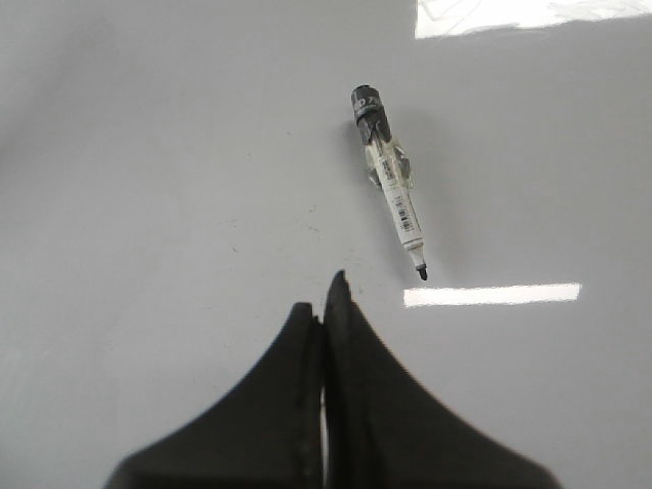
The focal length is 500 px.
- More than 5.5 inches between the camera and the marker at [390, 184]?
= Yes.
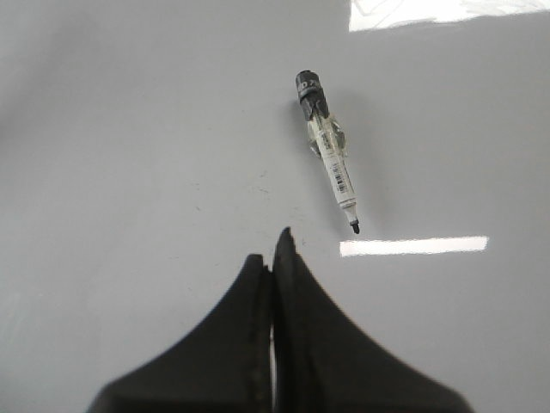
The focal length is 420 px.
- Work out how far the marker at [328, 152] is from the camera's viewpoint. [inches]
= 12.9
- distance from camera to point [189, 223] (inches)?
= 13.9
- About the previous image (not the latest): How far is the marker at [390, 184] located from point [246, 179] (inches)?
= 4.2
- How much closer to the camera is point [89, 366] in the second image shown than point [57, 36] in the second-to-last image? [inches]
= 2.4
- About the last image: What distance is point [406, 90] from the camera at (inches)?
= 14.1
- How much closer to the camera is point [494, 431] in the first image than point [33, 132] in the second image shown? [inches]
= 2.3
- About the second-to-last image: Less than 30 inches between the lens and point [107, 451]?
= Yes.
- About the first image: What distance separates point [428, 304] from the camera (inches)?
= 13.3
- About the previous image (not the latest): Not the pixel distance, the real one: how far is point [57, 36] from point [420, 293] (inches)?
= 13.5
